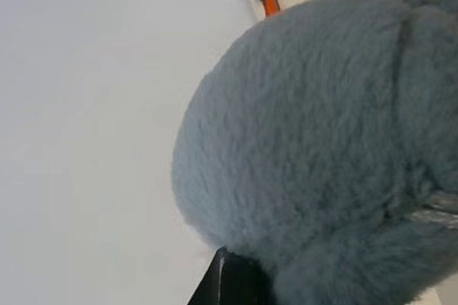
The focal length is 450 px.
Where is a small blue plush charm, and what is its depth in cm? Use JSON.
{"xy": [356, 115], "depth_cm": 6.7}
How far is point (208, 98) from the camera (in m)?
0.078
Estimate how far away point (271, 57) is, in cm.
7.4
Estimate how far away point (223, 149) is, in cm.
7.4
